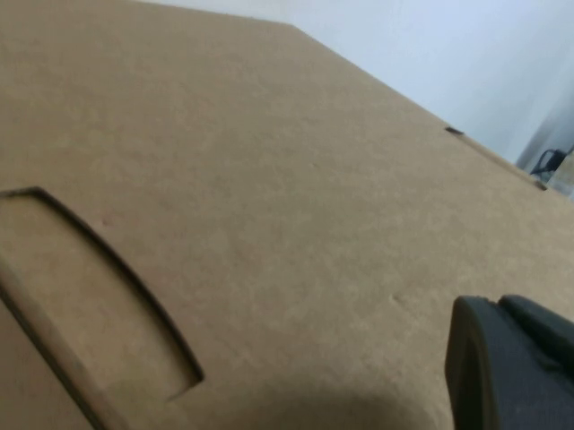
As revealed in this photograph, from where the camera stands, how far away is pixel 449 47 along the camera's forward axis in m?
0.697

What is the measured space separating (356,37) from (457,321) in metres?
0.519

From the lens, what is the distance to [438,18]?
2.127 ft

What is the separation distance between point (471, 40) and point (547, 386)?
2.385 feet

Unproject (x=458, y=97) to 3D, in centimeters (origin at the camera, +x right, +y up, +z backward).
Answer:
(25.3, 17.9, -78.1)

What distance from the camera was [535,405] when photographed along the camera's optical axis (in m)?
0.070

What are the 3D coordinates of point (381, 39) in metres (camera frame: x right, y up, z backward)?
(0.111, 0.202, -0.605)

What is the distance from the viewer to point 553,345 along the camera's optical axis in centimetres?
9.0

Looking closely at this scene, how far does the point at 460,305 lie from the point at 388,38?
1.824 ft

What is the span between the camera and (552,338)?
3.63 inches

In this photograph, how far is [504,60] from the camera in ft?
2.636

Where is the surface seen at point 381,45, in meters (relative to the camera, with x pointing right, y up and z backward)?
(0.112, 0.198, -0.610)

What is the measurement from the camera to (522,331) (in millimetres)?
96

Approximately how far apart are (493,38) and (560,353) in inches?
29.91

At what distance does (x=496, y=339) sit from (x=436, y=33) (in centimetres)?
64.0

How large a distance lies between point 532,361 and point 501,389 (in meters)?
0.013

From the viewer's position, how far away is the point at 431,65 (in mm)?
695

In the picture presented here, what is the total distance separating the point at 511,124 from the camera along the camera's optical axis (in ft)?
3.102

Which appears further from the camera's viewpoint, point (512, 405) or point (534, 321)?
point (534, 321)
